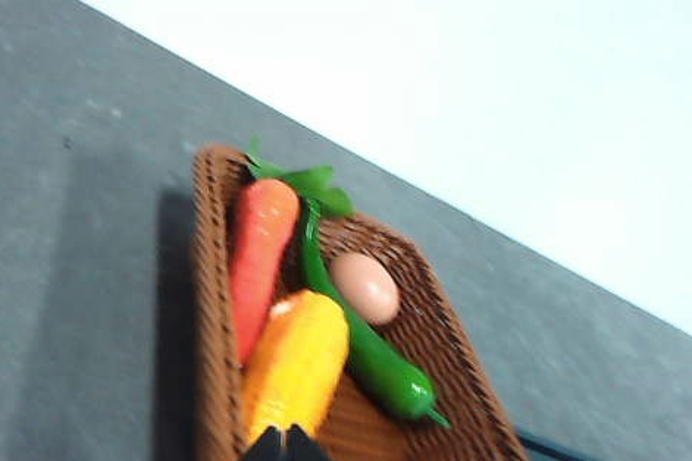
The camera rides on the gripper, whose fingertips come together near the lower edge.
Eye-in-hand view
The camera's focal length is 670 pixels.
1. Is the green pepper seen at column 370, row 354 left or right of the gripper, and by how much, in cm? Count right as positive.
5.2
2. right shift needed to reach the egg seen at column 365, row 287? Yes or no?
Yes
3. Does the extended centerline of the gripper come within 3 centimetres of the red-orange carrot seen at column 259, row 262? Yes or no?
No
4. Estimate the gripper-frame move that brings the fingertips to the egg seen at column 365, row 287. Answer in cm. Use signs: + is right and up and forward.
5.4, -9.2, 32.4
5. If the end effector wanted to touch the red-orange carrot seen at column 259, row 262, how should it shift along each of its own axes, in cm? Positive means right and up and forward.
-1.6, -5.3, 26.1
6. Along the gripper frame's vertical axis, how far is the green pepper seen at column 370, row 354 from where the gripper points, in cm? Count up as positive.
-11.4
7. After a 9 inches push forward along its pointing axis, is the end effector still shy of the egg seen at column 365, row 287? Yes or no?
Yes
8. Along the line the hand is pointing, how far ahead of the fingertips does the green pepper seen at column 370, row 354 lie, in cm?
26.3
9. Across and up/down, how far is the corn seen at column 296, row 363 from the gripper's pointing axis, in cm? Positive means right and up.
0.5, -7.7
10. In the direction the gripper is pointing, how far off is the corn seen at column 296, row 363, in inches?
7.1
